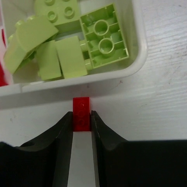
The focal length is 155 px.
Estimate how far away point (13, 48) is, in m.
0.11
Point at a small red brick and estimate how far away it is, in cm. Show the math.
Pixel: (81, 113)
Edge pixels: (81, 97), (82, 131)
Size in the image = sqrt((82 - 81)^2 + (131 - 97)^2) = 34 px
Real size ≈ 3.0 cm
Distance from the camera = focal length * real size / size in the image = 155 * 3.0 / 34 = 13.7 cm
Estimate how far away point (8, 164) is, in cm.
3.9
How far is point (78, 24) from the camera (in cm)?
14.1
